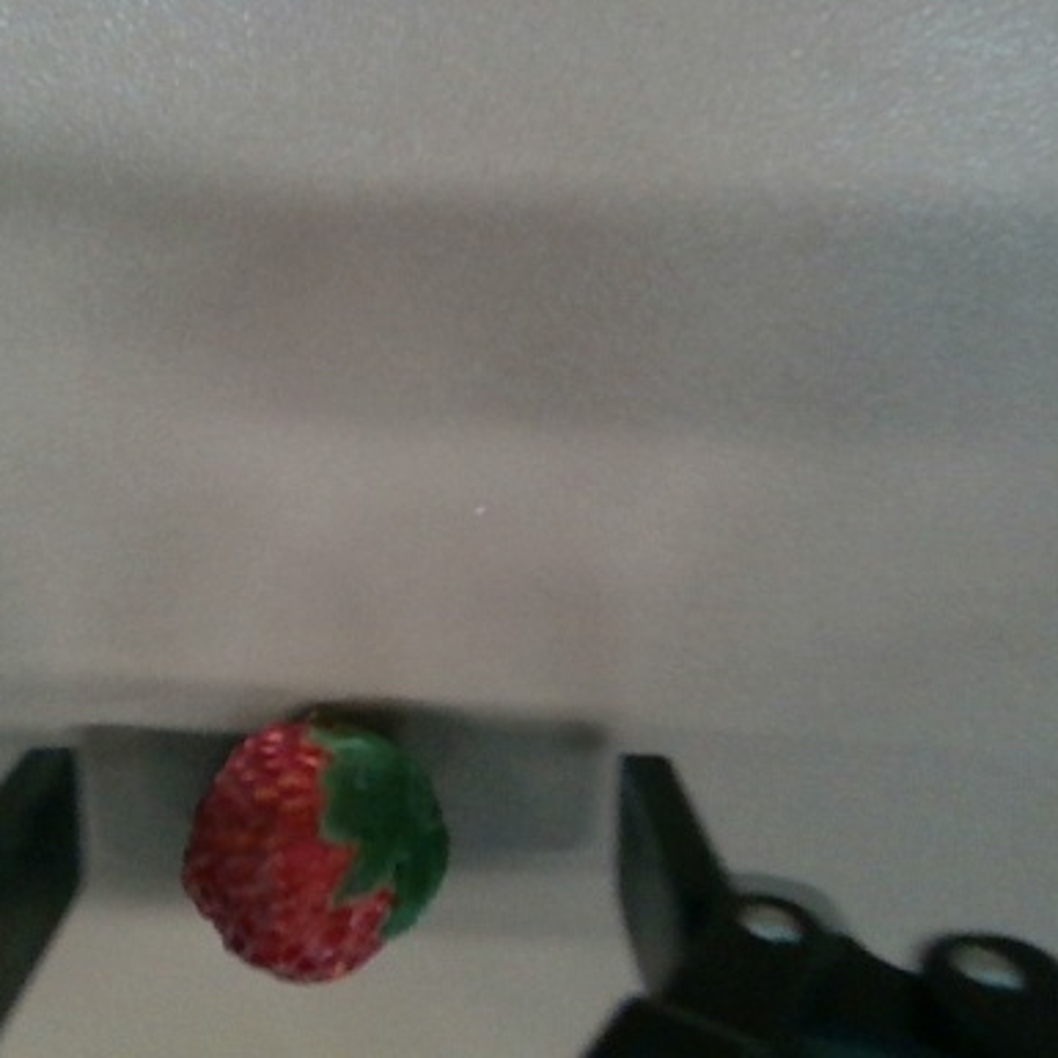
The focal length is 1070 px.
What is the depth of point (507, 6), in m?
0.131
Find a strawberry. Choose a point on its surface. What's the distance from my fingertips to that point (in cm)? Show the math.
Where the fingertips would meet: at (357, 790), depth ~ 16.4 cm
Strawberry: at (311, 850), depth ~ 13.4 cm
Ahead = object depth - fingertip depth = 13.4 - 16.4 = -3.0 cm
Right of the fingertips ~ -0.4 cm
Down from the fingertips ~ -0.3 cm
Total distance = sqrt(ahead**2 + right**2 + down**2) = sqrt((-3.0)**2 + (-0.4)**2 + (-0.3)**2) = 3.0 cm
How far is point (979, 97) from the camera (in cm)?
13.4
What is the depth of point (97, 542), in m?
0.146
